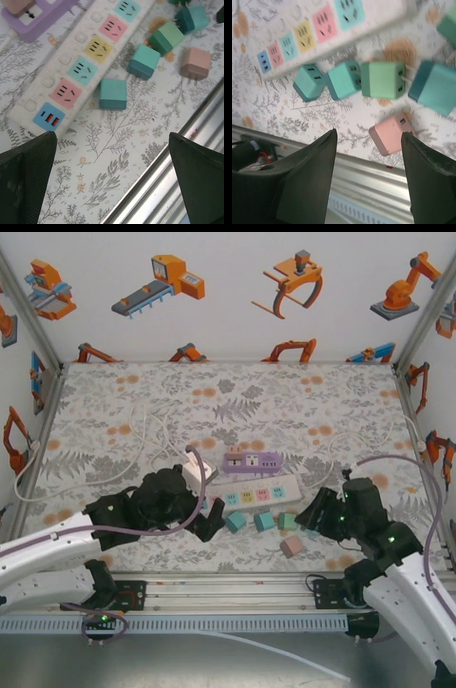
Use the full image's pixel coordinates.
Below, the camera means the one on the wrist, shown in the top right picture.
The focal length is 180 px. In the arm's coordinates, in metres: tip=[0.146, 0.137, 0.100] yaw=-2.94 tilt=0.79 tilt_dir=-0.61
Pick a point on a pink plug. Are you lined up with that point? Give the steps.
Pink plug: pixel (390, 133)
Spot straight below the gripper: (412, 108)
Offset right in the picture ~ -0.013 m
Offset up in the picture ~ -0.026 m
Picture right, in the arm's axes = (cos(yaw), sin(yaw)) = (cos(-2.94), sin(-2.94)) = (-0.980, -0.200)
Picture up, in the arm's axes = (-sin(yaw), cos(yaw)) = (0.200, -0.980)
Move = offset right * picture right + offset up * picture up = -0.013 * (-0.980, -0.200) + (-0.026) * (0.200, -0.980) = (0.008, 0.028) m
Goal = tip + move = (0.146, 0.137) + (0.008, 0.028) = (0.154, 0.165) m
Distance to move = sqrt(0.008**2 + 0.028**2) = 0.029 m
Lined up (within 0.02 m)? 0.029 >= 0.02, so no
